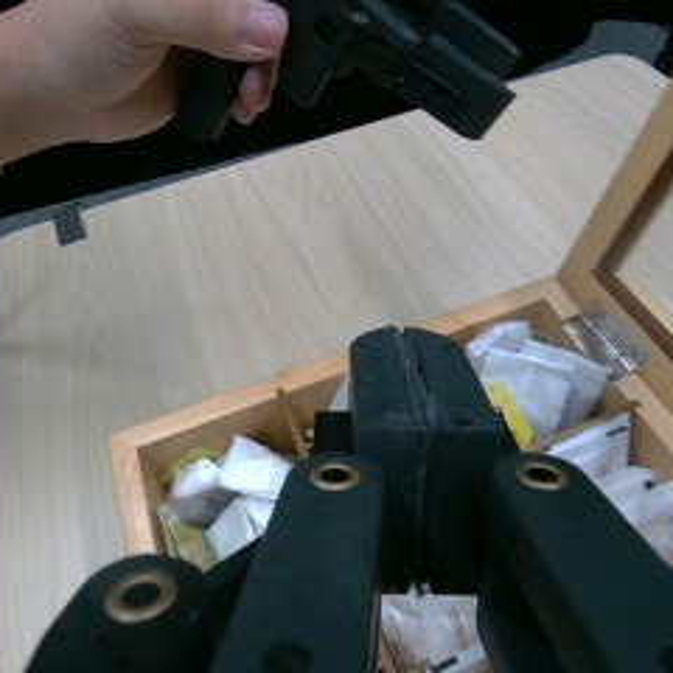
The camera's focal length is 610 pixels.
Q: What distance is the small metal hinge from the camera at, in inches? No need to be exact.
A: 11 in
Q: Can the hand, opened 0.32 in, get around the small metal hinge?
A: no
